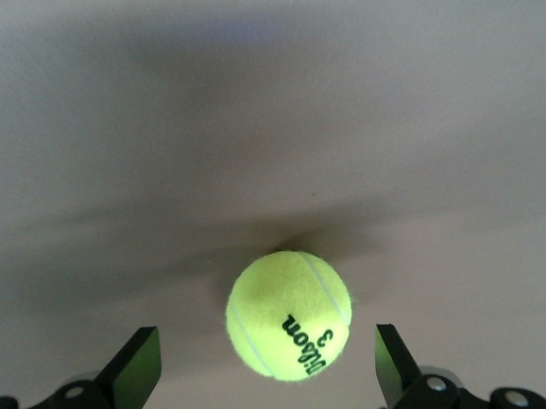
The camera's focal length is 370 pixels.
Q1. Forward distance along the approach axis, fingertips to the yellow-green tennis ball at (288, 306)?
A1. Roughly 1.5 centimetres ahead of the tips.

